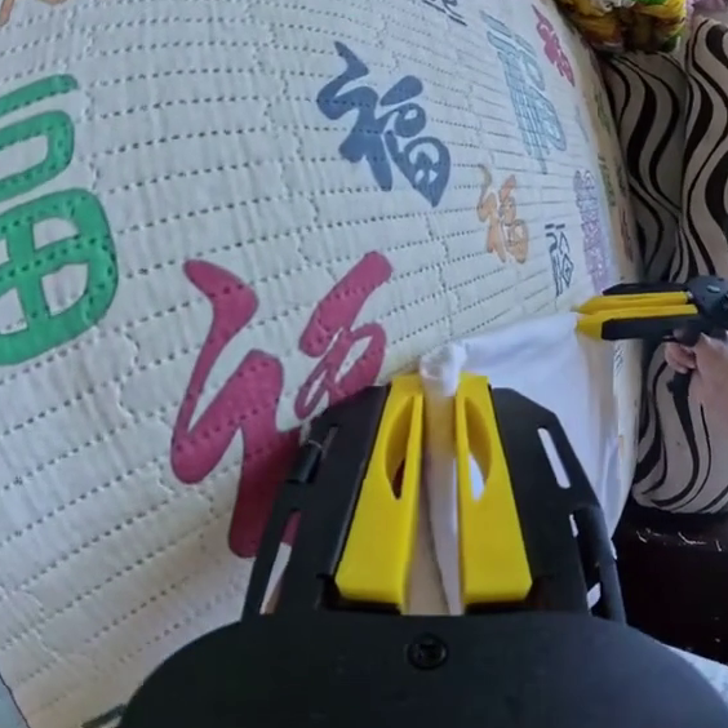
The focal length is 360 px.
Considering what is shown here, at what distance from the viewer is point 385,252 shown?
5.61 inches

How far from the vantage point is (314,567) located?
0.217 ft

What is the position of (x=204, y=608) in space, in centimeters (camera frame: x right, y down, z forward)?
(-5.6, 7.9, 9.9)

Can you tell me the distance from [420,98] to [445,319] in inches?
4.57

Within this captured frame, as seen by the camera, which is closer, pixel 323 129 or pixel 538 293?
pixel 323 129

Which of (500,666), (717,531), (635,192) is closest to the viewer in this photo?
(500,666)

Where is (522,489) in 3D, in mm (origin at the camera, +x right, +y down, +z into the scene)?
(35, 29, 73)

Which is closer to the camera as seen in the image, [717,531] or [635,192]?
[717,531]

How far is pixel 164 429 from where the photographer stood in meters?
0.097

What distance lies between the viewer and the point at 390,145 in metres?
0.142

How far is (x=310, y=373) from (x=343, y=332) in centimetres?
2.0

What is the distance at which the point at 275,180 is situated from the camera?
0.370ft

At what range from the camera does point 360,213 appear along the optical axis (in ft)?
0.441

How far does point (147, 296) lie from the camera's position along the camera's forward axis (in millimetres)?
93

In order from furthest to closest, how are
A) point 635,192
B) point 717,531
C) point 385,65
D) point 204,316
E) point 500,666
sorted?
point 635,192 > point 717,531 > point 385,65 > point 204,316 > point 500,666

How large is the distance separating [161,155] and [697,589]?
3.100ft

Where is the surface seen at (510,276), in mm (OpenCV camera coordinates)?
(88, -54, 203)

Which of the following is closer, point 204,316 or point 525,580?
point 525,580

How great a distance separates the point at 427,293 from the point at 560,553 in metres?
0.122

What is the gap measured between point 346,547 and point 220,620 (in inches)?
2.90

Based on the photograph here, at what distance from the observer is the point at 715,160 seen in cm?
33.8

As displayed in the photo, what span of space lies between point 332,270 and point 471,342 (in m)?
0.078

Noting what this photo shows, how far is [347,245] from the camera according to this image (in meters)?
0.132
